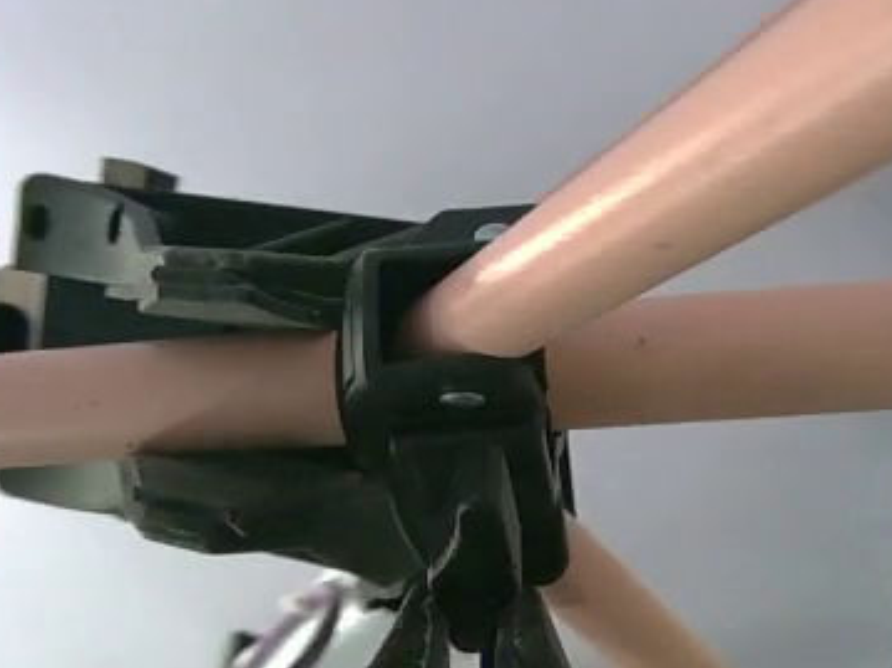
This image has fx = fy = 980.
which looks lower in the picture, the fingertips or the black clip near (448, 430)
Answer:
The fingertips are lower in the picture.
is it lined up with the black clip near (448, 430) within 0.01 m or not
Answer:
No
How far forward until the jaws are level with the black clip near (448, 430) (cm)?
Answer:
About 0.8 cm, forward only.
